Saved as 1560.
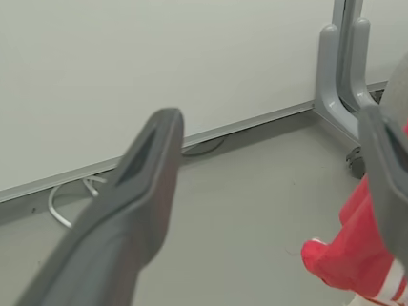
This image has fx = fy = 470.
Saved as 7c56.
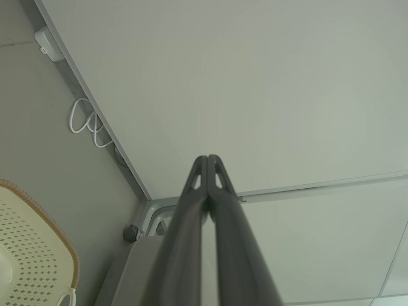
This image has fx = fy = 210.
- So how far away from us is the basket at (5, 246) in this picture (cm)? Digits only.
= 43.3
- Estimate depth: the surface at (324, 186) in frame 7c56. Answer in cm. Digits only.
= 86.0
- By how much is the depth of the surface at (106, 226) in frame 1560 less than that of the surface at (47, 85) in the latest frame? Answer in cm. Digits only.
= 54.2
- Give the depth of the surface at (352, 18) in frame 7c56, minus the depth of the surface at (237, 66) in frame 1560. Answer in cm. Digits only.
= -30.6
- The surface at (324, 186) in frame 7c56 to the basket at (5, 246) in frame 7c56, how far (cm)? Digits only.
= 102.2
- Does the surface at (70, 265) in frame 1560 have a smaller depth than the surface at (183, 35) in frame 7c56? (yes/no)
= Yes.
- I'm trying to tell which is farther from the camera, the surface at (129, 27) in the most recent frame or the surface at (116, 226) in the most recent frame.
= surface at (116, 226) in the most recent frame
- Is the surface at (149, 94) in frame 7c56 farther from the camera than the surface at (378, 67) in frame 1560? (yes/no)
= No.
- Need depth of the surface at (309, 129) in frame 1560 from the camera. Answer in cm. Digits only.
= 98.7
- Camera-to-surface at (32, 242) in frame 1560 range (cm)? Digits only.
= 79.3
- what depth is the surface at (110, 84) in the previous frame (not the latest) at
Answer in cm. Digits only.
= 73.7
